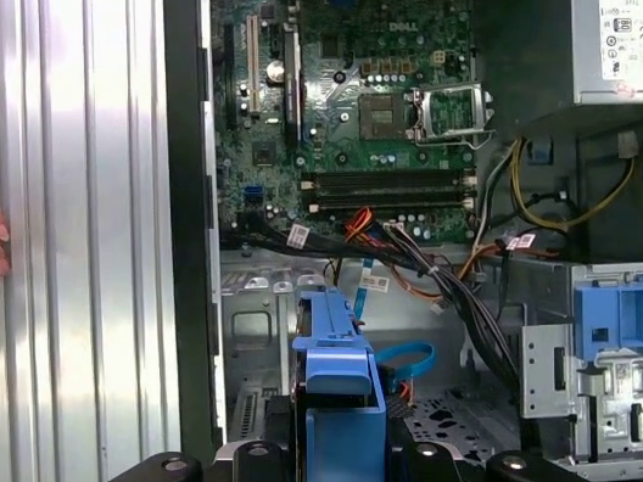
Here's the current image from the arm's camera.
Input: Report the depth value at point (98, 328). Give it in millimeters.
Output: It's 446 mm away.
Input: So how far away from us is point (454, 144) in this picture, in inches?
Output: Somewhere near 17.8 in.
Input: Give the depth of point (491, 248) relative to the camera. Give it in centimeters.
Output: The depth is 43.2 cm.
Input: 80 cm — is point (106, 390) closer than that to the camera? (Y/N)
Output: Y
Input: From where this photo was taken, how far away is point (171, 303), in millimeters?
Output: Looks like 449 mm.
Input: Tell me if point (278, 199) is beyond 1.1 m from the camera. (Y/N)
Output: N
